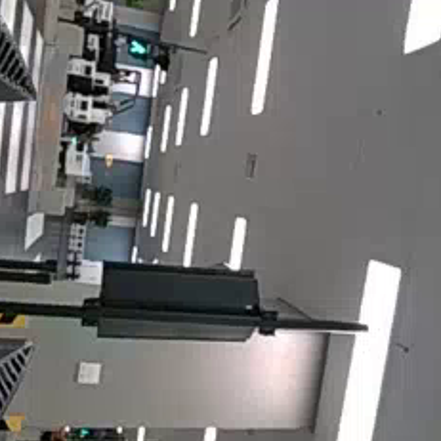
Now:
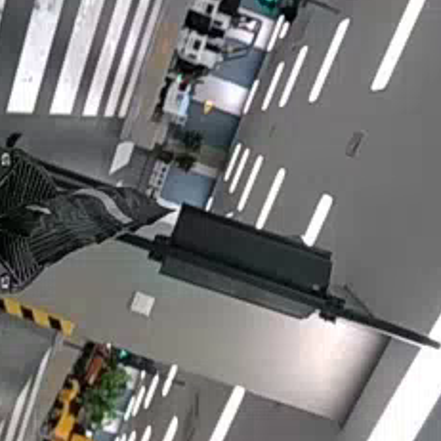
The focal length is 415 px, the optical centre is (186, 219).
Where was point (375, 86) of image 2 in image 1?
[254, 110]
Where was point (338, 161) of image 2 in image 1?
[241, 184]
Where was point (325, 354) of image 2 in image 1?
[278, 368]
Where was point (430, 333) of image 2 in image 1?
[359, 318]
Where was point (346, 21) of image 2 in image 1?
[215, 59]
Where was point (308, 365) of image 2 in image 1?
[265, 383]
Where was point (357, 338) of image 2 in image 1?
[302, 343]
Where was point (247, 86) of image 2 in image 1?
[142, 134]
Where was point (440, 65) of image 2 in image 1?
[301, 84]
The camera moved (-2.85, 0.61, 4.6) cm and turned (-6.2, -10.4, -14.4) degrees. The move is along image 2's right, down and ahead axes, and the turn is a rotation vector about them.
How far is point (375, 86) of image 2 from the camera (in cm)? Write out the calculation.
In image 1: (254, 110)
Lens distortion: small
With the camera's turn undone = (254, 110) rotated by (6.2, 10.4, 14.4) degrees = (372, 86)
Parallax in x = 372 - 375 = -3 px, too small to triangulate
Depth: about 403.2 cm
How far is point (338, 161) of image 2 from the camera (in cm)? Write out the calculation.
In image 1: (241, 184)
Lens distortion: small
With the camera's turn undone = (241, 184) rotated by (6.2, 10.4, 14.4) degrees = (334, 162)
Parallax in x = 334 - 338 = -4 px, too small to triangulate
Depth: about 430.8 cm
